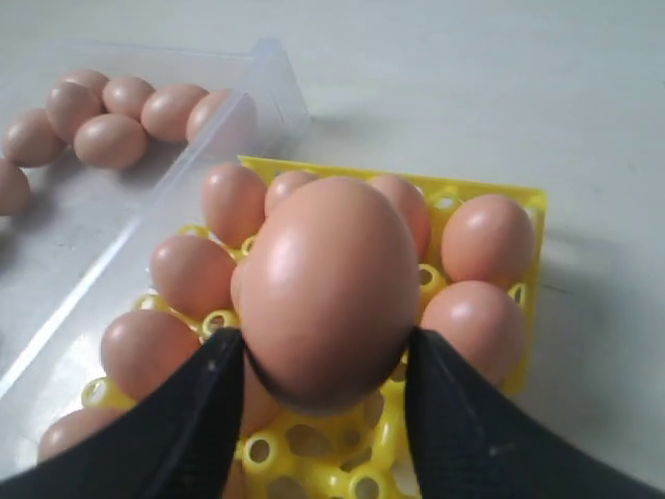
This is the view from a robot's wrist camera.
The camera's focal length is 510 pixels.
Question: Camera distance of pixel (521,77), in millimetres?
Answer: Looks like 391 mm.

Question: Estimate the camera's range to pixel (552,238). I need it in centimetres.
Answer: It's roughly 30.1 cm from the lens.

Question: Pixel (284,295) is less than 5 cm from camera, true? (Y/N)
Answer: N

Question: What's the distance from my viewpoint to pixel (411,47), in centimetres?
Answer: Approximately 44.4 cm.

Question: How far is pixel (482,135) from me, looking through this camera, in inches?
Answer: About 14.3 in from the camera.

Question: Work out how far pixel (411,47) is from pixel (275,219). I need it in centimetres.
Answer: approx 37.0 cm

